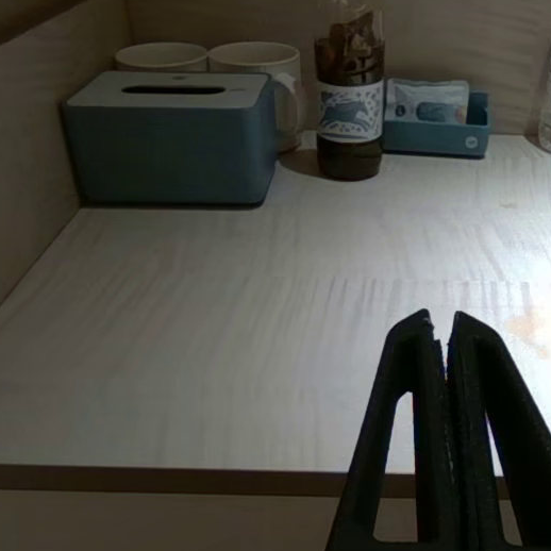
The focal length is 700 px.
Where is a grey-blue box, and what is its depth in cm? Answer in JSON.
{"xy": [170, 133], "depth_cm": 57.0}
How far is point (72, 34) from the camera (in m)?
0.582
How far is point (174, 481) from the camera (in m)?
0.375
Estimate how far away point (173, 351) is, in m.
0.450
